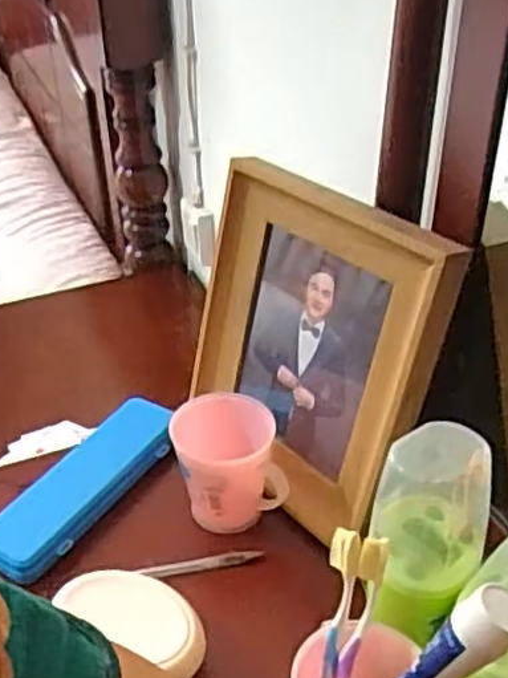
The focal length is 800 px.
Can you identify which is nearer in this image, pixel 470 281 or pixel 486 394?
pixel 470 281

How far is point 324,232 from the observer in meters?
0.674

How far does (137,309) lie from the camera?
52.24 inches

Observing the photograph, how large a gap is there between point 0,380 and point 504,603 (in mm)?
993

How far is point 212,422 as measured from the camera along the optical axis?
0.731 meters

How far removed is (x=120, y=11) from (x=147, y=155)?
235mm

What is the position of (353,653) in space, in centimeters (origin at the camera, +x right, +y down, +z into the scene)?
(6.7, 21.4, 54.9)

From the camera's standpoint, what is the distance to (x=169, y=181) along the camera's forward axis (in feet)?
4.297

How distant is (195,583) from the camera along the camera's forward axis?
0.711 meters

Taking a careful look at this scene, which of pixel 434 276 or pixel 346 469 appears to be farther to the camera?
pixel 346 469

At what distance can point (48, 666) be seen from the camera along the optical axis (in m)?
0.313

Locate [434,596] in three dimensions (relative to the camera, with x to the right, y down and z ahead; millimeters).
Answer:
(129, 186, 587)

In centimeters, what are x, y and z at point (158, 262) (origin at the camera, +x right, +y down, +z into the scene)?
(-17.1, -13.7, 142.0)

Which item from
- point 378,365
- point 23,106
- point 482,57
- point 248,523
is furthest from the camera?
point 23,106

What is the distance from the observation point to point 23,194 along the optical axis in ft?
5.592

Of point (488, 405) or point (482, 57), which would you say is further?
point (488, 405)

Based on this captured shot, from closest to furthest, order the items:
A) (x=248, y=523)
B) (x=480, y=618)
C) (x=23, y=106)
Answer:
(x=480, y=618) < (x=248, y=523) < (x=23, y=106)

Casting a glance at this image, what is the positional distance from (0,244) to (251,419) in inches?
40.25

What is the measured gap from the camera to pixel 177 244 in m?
1.394

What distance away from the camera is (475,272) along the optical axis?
622mm

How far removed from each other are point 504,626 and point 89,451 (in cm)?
49.3

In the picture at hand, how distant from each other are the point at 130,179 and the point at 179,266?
0.563 ft

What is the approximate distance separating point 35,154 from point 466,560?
5.211ft
